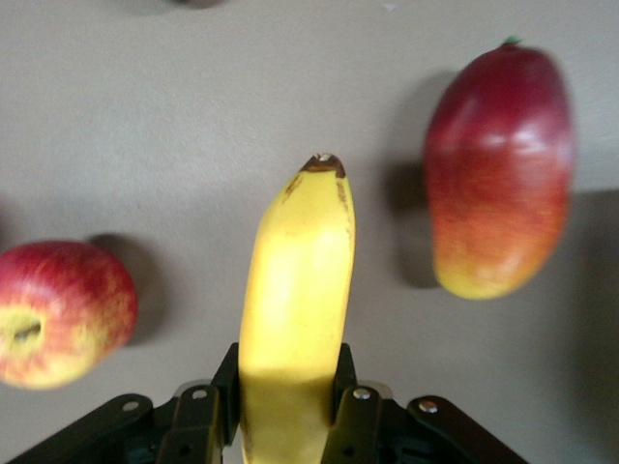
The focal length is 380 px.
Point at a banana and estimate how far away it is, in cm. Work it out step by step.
Location: (304, 246)
Opposite edges: (245, 302), (344, 316)
Apparent span = √((344 - 245)² + (316 - 302)²) = 100 px
Actual span ≈ 3.6 cm
Distance = focal length × actual span / apparent span = 380 × 3.6 / 100 = 13.7 cm
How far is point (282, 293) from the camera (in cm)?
12.8
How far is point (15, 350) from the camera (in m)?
0.174
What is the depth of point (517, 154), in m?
0.155
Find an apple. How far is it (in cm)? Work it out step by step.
Location: (68, 292)
Opposite edges: (68, 241), (68, 382)
Apparent span = 382 - 241 = 141 px
Actual span ≈ 7.0 cm
Distance = focal length × actual span / apparent span = 380 × 7.0 / 141 = 18.9 cm
